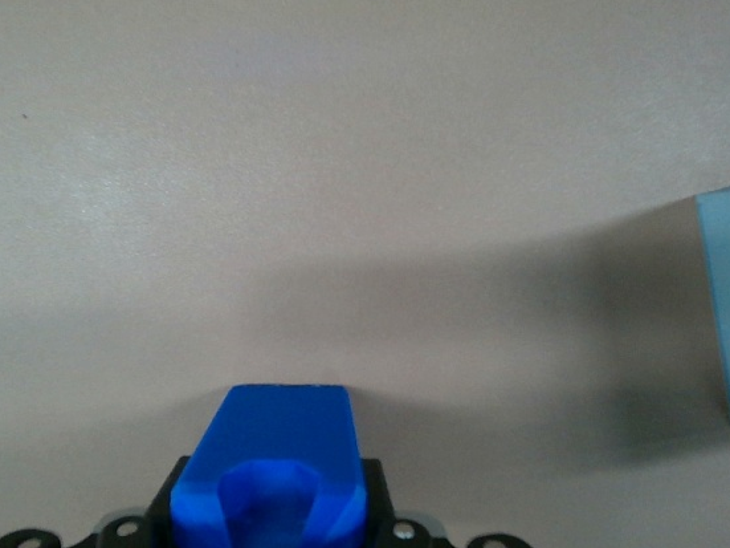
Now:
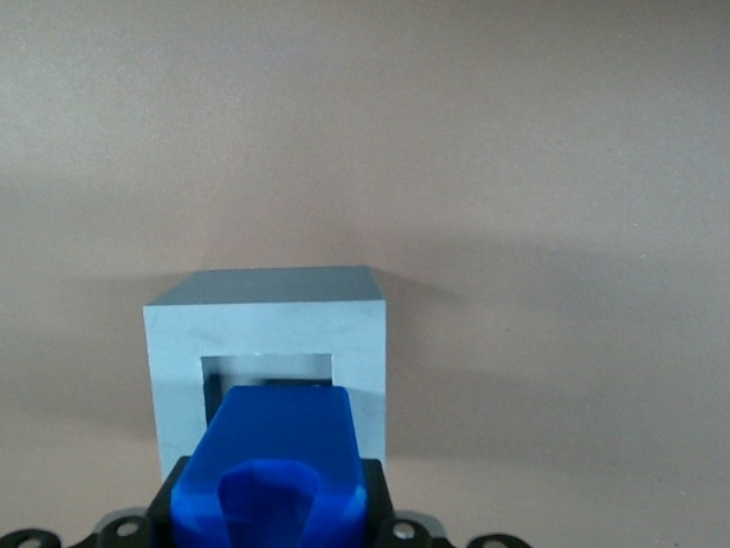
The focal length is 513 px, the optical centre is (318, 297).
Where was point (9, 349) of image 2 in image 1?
[440, 358]
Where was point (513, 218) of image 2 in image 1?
out of view
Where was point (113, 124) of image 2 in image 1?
[561, 2]
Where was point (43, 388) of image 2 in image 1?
[491, 406]
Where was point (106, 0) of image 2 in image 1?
out of view
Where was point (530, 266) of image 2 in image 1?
out of view
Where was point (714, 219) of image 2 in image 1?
out of view
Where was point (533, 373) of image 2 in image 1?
out of view
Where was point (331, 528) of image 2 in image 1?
moved
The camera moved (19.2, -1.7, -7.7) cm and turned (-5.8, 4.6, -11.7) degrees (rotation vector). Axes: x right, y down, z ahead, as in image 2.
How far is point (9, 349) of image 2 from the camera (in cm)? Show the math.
In image 1: (440, 358)
Lens distortion: small
With the camera's turn undone = (440, 358) rotated by (5.8, -4.6, 11.7) degrees = (387, 324)
Disparity in x = 387 - 9 = 378 px
Pixels from centre = 387 - 318 = 69 px
Depth = (focal length * move right - pixels from centre * move ahead) / disparity = (513 * 19.2 - 69 * (-7.7)) / 378 = (9849.6 - (-531.3)) / 378 = 10380.9 / 378 = 27.5 cm
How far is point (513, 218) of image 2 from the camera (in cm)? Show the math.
In image 1: out of view, so can't triangulate
Depth: about 26.0 cm
